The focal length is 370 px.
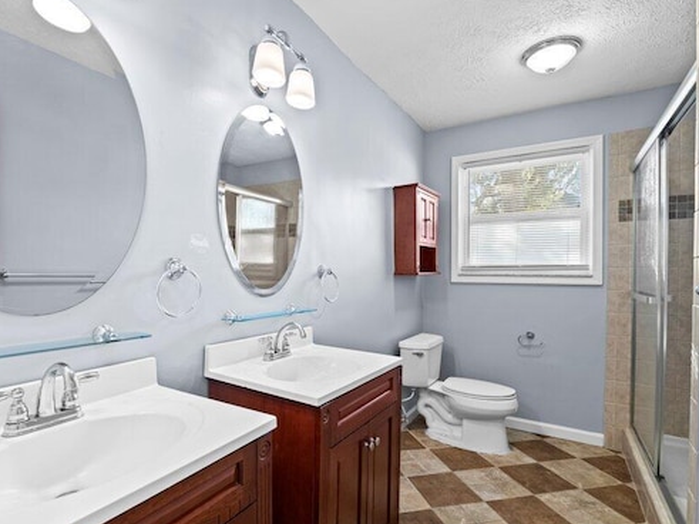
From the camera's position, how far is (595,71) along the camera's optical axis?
2543 millimetres

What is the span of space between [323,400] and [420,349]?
69.0 inches

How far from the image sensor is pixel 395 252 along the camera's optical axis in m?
2.83

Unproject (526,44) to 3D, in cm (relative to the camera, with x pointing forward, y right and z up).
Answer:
(226, 99, 123)

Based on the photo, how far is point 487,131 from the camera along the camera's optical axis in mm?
3213

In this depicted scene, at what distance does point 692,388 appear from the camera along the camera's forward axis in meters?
1.29

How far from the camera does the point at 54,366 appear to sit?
2.69 feet

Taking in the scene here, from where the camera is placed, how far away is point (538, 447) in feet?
8.89

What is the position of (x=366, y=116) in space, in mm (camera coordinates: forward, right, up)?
(2523, 98, 968)

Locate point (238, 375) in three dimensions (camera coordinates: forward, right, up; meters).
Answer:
(1.26, -0.39, -0.40)

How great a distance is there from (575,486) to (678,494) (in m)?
0.58

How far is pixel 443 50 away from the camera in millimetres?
2278

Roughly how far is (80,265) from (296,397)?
0.74 meters

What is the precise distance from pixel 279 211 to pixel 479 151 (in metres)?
2.15

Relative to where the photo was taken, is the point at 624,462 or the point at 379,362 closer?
the point at 379,362

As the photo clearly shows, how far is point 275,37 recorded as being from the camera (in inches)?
64.7

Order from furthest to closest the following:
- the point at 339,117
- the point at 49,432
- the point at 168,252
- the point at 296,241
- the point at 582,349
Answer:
the point at 582,349 → the point at 339,117 → the point at 296,241 → the point at 168,252 → the point at 49,432

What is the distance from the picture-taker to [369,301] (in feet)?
8.21

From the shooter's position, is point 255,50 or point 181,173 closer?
point 181,173

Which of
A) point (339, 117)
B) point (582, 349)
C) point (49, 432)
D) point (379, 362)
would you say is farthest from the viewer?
point (582, 349)

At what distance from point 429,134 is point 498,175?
28.1 inches

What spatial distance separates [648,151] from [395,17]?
169 centimetres

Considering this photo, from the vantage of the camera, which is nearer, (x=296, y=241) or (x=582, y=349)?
(x=296, y=241)
